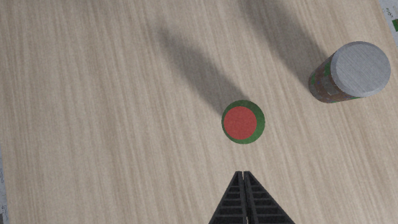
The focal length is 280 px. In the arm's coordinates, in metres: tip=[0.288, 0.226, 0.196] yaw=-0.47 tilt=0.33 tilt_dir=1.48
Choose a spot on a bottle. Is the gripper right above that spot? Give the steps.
Bottle: at (243, 121)
Spot straight below the gripper: (252, 143)
Offset right in the image ≈ -0.003 m
Offset up in the image ≈ 0.033 m
Image right, in the arm's axes = (cos(yaw), sin(yaw)) = (cos(-0.47), sin(-0.47)) = (0.892, -0.453)
Image up, in the arm's axes = (-sin(yaw), cos(yaw)) = (0.453, 0.892)
Move = offset right × image right + offset up × image up = -0.003 × (0.892, -0.453) + 0.033 × (0.453, 0.892) = (0.012, 0.031) m
Target = tip + move = (0.288, 0.226) + (0.012, 0.031) = (0.300, 0.257) m
Distance to move = √(0.012² + 0.031²) = 0.033 m
Lined up (within 0.02 m)? 0.033 ≥ 0.02, so no
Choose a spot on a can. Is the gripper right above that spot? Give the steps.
Can: at (351, 74)
Spot straight below the gripper: (252, 143)
Offset right in the image ≈ 0.097 m
Offset up in the image ≈ 0.075 m
Image right, in the arm's axes = (cos(yaw), sin(yaw)) = (cos(-0.47), sin(-0.47)) = (0.892, -0.453)
Image up, in the arm's axes = (-sin(yaw), cos(yaw)) = (0.453, 0.892)
Move = offset right × image right + offset up × image up = 0.097 × (0.892, -0.453) + 0.075 × (0.453, 0.892) = (0.120, 0.023) m
Target = tip + move = (0.288, 0.226) + (0.120, 0.023) = (0.408, 0.249) m
Distance to move = √(0.120² + 0.023²) = 0.122 m
Lined up (within 0.02 m)? 0.122 ≥ 0.02, so no
